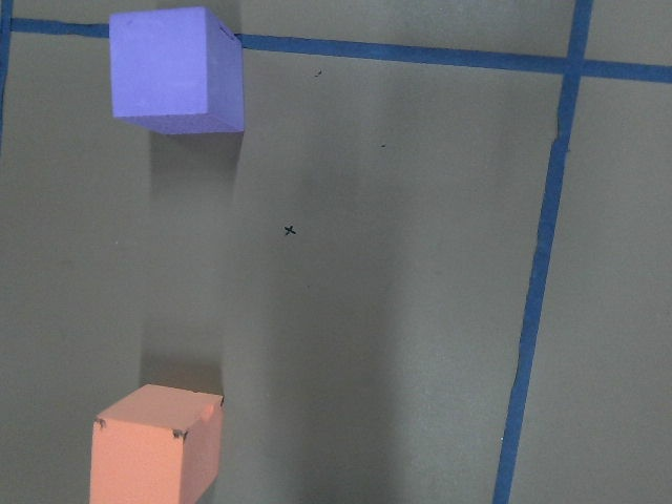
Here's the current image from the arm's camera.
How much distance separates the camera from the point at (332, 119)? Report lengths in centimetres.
About 32.2 centimeters.
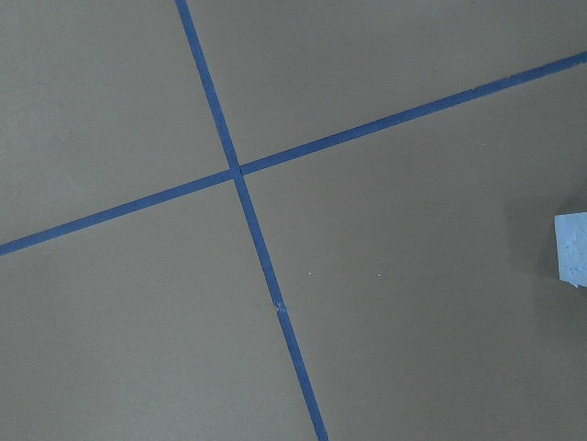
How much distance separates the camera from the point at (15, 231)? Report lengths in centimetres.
About 42.3 centimeters.
